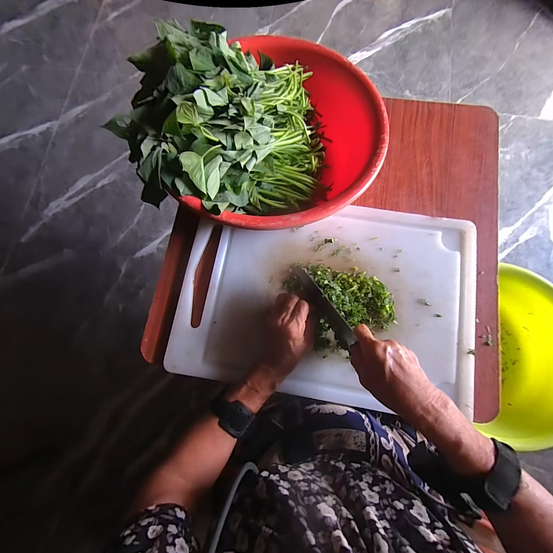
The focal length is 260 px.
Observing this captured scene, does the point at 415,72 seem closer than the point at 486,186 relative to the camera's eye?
No

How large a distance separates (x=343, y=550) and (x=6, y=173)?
133.5 centimetres

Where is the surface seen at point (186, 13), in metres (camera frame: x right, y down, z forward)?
(-0.382, -1.121, 1.123)

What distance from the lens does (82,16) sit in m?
1.114

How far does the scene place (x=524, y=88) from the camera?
1.072 m

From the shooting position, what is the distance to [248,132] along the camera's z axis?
1.160 ft

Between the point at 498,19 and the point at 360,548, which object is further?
the point at 498,19

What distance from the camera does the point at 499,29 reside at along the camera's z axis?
1117mm

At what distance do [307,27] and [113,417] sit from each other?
1684 mm

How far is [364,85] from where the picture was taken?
406mm

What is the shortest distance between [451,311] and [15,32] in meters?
1.888

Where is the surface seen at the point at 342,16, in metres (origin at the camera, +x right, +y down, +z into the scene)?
(0.284, -1.124, 1.136)

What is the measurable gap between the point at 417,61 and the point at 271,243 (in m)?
1.209

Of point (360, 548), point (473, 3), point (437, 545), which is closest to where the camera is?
point (360, 548)

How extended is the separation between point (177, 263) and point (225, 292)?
10.1 cm

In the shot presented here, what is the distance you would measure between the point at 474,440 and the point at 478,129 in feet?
1.765

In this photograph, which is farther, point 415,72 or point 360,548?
point 415,72

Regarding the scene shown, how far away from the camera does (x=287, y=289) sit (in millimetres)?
440

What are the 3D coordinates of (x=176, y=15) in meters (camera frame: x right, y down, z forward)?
(-0.444, -1.164, 1.175)

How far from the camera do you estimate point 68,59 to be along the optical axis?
106.5 cm

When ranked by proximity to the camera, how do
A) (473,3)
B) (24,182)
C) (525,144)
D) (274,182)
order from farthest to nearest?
1. (473,3)
2. (525,144)
3. (24,182)
4. (274,182)

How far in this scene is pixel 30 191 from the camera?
908 mm

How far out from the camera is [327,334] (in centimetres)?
42.1
